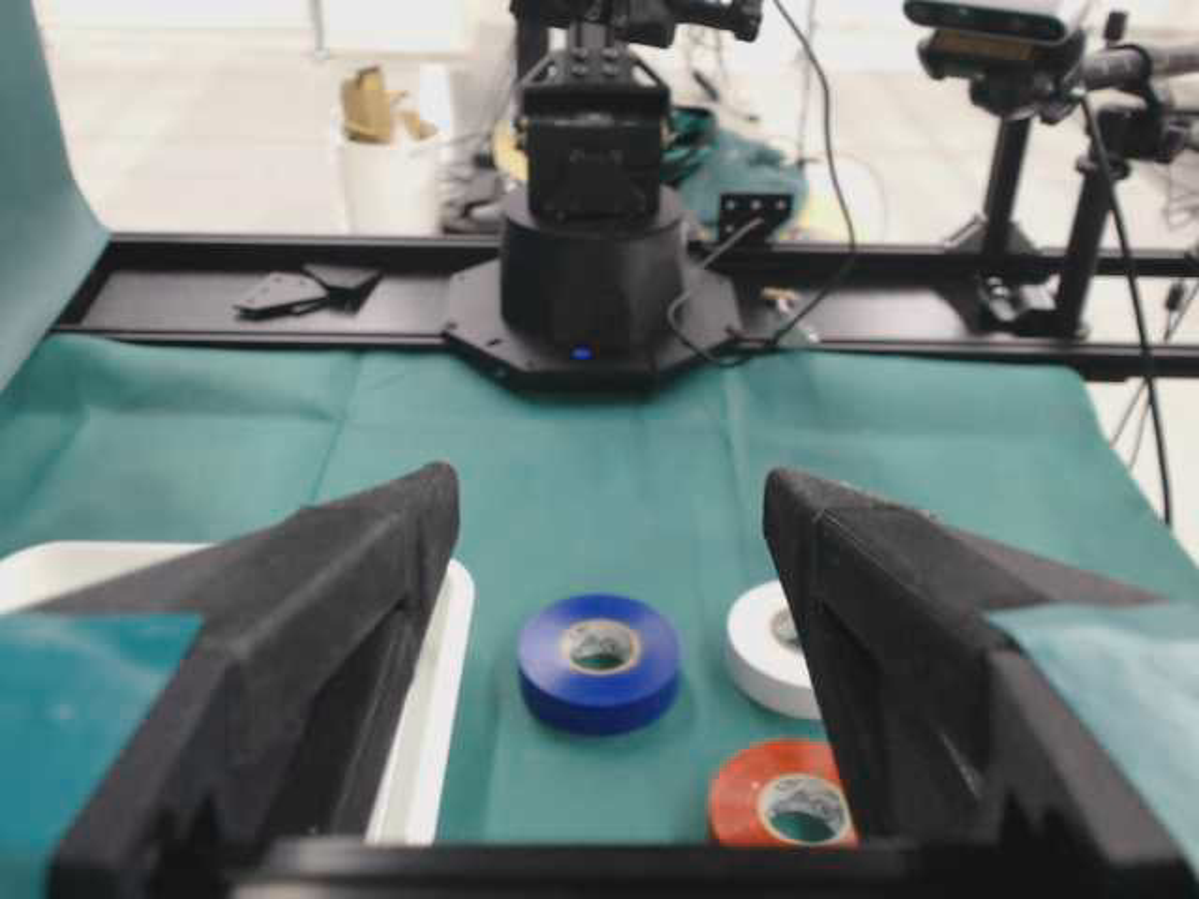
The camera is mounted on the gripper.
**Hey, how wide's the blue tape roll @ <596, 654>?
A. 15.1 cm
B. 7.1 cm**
B

